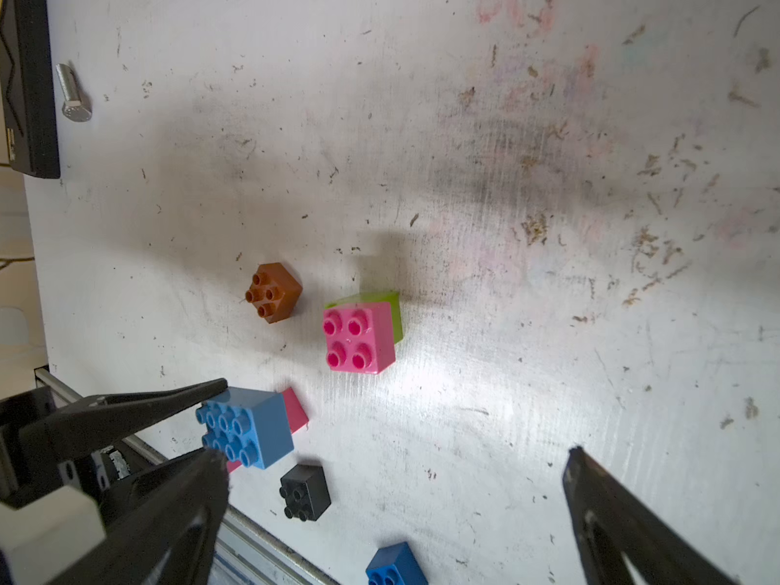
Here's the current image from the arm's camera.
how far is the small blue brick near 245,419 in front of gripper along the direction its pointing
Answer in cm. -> 7.4 cm
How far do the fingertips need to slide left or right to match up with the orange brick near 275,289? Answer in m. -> 0.092 m to the left
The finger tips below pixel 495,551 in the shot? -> No
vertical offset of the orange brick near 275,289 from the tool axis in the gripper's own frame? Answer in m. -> 0.023 m down
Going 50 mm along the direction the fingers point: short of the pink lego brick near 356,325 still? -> Yes
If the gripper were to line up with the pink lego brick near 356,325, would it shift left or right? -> Left
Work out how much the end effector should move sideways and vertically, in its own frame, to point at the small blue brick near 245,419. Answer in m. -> 0.088 m to the left, 0.061 m down
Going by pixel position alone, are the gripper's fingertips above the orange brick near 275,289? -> No
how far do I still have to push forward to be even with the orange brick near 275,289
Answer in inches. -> 6.1 in
